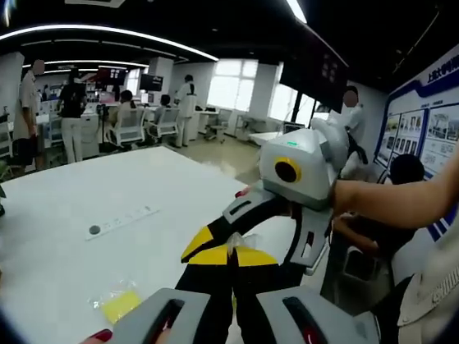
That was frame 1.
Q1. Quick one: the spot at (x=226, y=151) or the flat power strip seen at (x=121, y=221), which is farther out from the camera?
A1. The spot at (x=226, y=151)

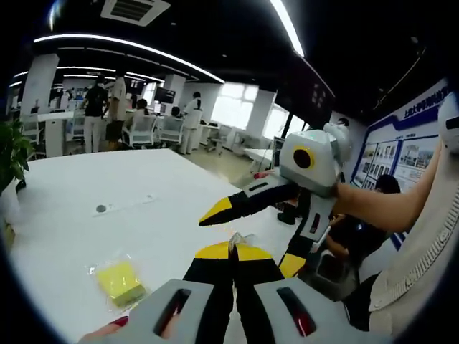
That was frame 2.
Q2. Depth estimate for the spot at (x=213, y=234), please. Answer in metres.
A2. Roughly 0.5 m

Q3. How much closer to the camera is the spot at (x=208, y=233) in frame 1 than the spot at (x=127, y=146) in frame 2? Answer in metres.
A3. 2.0 m

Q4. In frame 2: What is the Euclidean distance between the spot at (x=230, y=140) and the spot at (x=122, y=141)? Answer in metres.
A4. Roughly 3.7 m

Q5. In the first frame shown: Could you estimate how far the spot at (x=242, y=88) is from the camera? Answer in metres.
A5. Roughly 5.0 m

